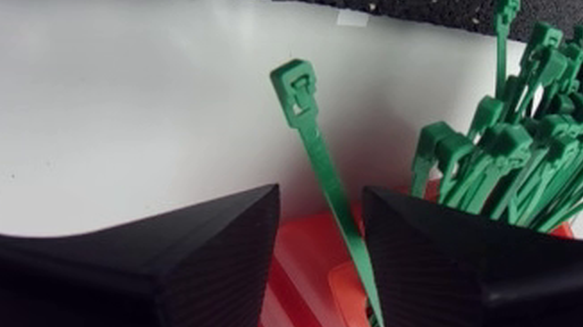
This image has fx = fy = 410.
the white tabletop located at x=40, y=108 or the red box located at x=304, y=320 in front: the white tabletop
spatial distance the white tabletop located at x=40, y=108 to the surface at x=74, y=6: 4 cm
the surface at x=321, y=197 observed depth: 20 cm
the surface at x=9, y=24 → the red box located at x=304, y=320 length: 15 cm
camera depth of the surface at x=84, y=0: 10 cm
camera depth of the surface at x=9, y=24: 9 cm
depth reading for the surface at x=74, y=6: 10 cm
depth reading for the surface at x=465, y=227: 7 cm
